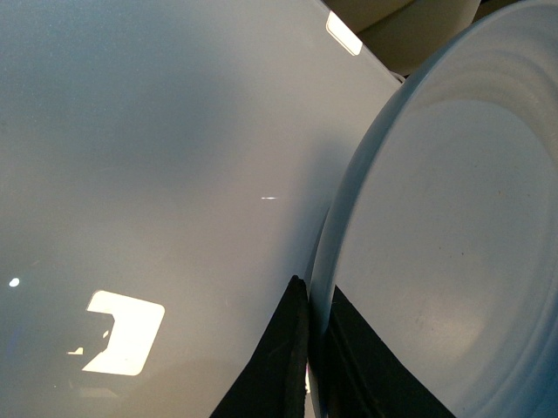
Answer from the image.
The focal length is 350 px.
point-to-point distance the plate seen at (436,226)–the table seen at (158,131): 11.5 inches.
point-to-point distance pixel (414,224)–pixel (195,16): 13.9 inches.
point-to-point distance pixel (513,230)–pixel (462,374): 2.8 inches.
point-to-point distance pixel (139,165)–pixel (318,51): 11.4 inches.
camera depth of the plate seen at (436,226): 5.3 inches.
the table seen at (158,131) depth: 13.6 inches.
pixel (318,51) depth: 18.5 inches.
